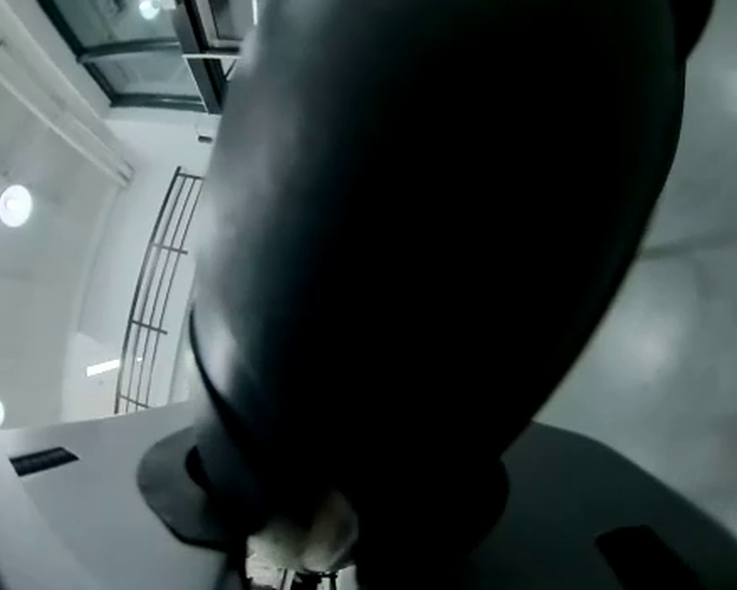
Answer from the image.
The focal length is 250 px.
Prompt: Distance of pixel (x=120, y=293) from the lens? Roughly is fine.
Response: 3.04 m

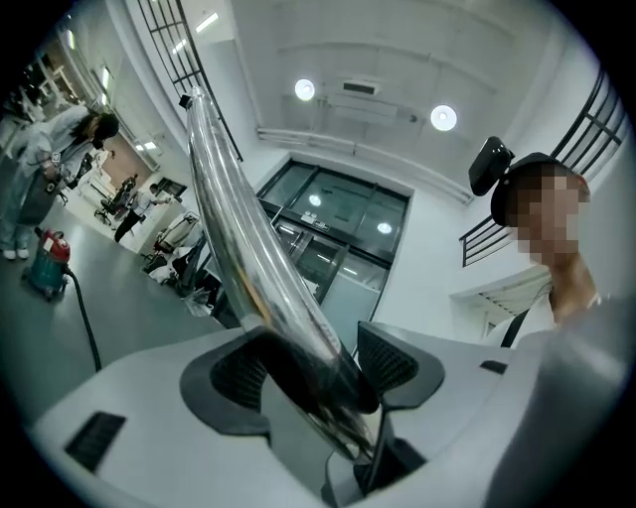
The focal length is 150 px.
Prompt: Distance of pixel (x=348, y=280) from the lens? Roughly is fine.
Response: 2.73 m

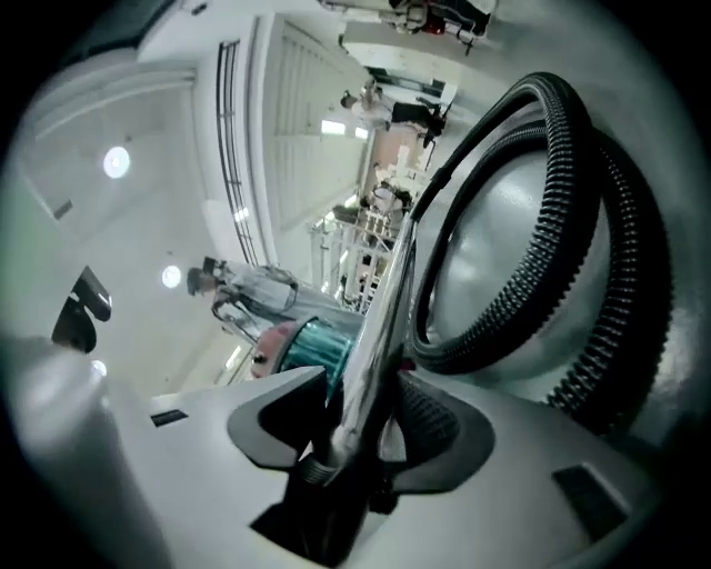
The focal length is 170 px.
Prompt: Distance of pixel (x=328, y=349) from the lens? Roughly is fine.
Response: 0.44 m

